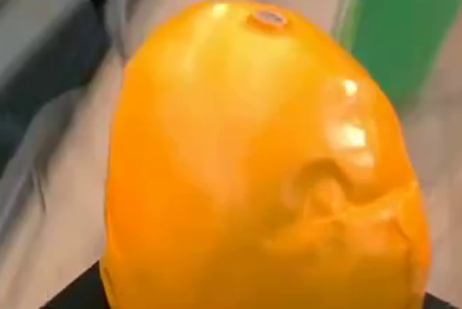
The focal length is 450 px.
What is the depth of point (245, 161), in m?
0.06
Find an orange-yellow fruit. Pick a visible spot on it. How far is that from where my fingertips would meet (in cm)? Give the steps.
Where the fingertips would meet: pixel (235, 267), depth ≈ 11.0 cm
Orange-yellow fruit: pixel (266, 258), depth ≈ 6.2 cm
Forward = object depth − fingertip depth = 6.2 − 11.0 = -4.8 cm
Right of the fingertips ≈ 0.0 cm
Down from the fingertips ≈ -1.0 cm
Straight-line distance = √(forward² + right² + down²) = √((-4.8)² + 0.0² + (-1.0)²) = 4.9 cm
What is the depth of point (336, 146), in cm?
6.2
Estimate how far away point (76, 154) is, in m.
0.36
